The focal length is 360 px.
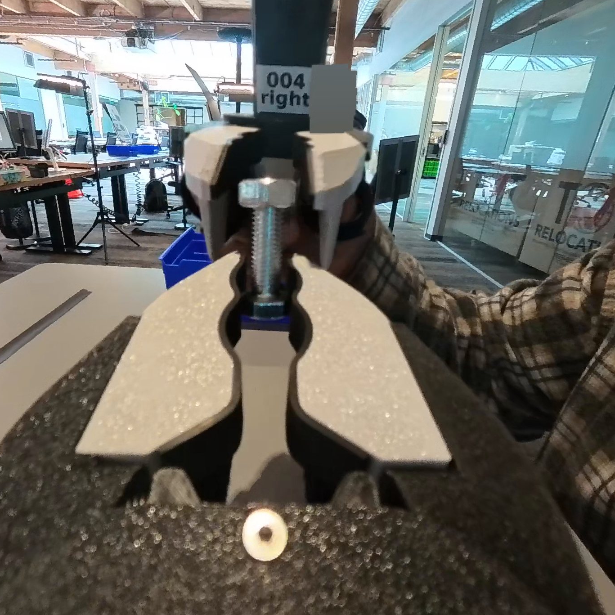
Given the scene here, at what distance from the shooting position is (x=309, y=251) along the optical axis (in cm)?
20.3

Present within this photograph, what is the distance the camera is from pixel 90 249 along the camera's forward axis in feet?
9.738

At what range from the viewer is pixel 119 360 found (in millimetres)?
78

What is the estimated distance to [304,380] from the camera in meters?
0.079

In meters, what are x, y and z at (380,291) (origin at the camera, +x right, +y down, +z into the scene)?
(0.055, -0.014, 0.293)

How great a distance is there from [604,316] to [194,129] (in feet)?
1.186

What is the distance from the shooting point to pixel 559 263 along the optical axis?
278.8cm

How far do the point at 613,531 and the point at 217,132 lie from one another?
0.393 meters

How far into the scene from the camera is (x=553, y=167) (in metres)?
2.840

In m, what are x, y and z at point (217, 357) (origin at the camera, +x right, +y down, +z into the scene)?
(-0.021, 0.011, 0.081)

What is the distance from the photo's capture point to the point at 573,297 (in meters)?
0.356

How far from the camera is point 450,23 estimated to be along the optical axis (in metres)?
4.133
